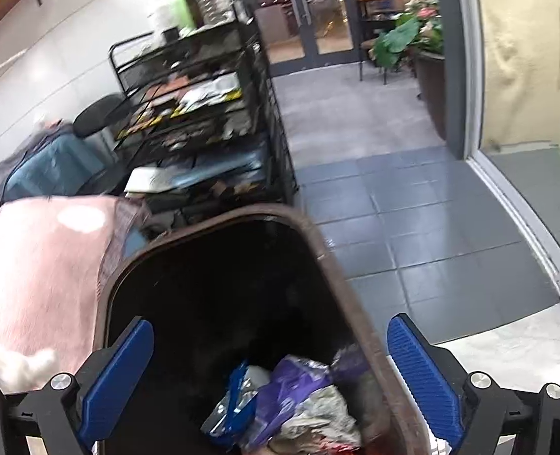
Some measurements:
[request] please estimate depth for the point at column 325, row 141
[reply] Roughly 196.0 centimetres.
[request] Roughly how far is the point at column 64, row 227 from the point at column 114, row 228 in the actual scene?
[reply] Roughly 7.7 centimetres.
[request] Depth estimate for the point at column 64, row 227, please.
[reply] Roughly 30.3 centimetres.
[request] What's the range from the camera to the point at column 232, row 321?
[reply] Roughly 36.7 centimetres.
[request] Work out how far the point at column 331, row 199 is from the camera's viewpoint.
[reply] Roughly 135.6 centimetres.
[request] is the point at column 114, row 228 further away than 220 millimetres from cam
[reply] Yes.
